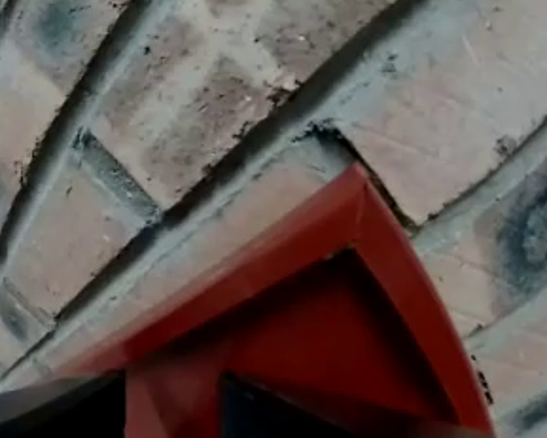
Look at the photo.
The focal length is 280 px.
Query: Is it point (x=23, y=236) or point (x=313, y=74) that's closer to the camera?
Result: point (x=313, y=74)
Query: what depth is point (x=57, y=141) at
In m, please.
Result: approx. 0.096 metres
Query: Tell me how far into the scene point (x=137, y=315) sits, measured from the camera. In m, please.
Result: approx. 0.126 metres
